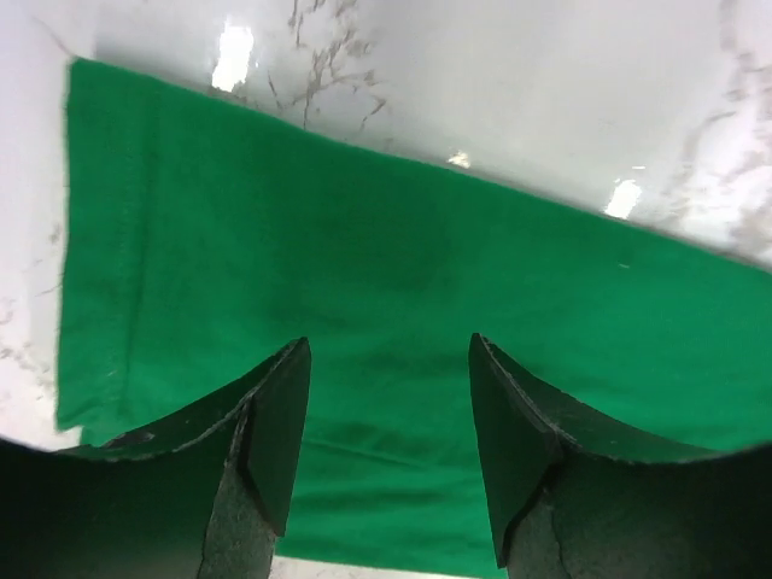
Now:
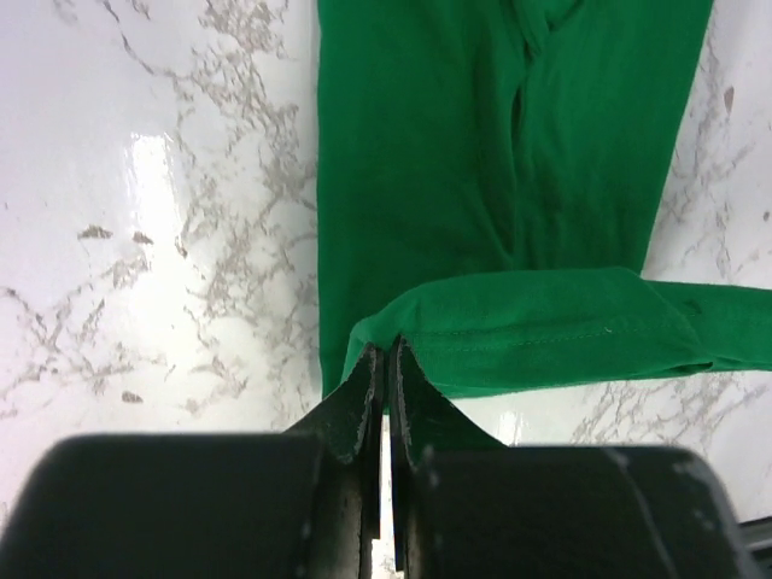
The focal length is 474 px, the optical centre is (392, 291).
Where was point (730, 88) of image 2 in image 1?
out of view
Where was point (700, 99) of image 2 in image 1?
out of view
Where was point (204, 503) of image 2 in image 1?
on the gripper
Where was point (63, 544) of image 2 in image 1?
on the gripper
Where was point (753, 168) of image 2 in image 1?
out of view
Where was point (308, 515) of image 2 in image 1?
on the gripper
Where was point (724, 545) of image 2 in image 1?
on the gripper
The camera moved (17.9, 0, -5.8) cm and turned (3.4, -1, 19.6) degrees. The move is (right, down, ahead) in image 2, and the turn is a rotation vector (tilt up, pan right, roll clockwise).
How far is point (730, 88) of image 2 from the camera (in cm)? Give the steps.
Match in image 1: out of view, so can't triangulate
Estimated depth ≈ 27.9 cm
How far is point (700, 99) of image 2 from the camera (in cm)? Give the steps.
Match in image 1: out of view, so can't triangulate
Estimated depth ≈ 27.6 cm
